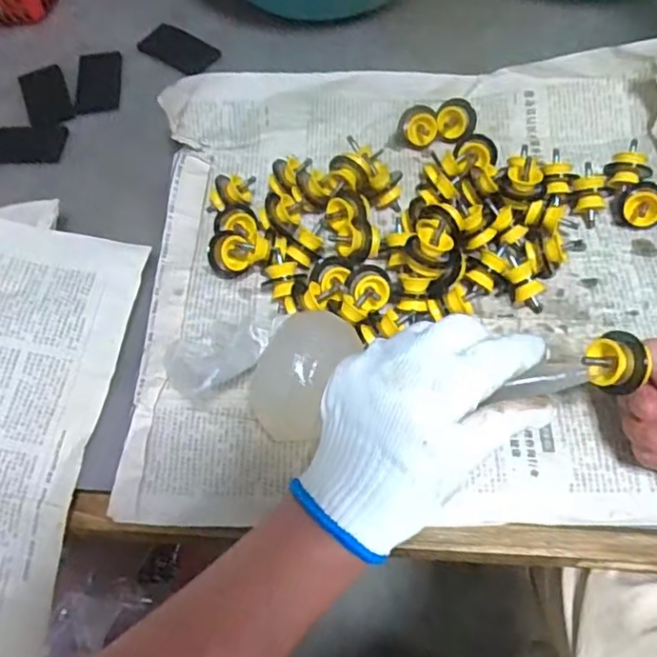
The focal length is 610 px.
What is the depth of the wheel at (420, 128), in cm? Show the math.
Edges: (419, 105), (419, 150)
Physical size ~ 3.8 cm
Size in the image = 150 - 105 = 45 px
Depth = focal length * physical size / size in the image = 610 * 3.8 / 45 = 51.5 cm
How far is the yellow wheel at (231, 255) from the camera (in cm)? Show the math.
Edges: (230, 231), (230, 278)
Physical size ~ 3.5 cm
Size in the image = 278 - 231 = 47 px
Depth = focal length * physical size / size in the image = 610 * 3.5 / 47 = 45.4 cm
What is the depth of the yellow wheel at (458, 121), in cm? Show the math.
Edges: (455, 98), (455, 143)
Physical size ~ 3.7 cm
Size in the image = 143 - 98 = 45 px
Depth = focal length * physical size / size in the image = 610 * 3.7 / 45 = 50.2 cm
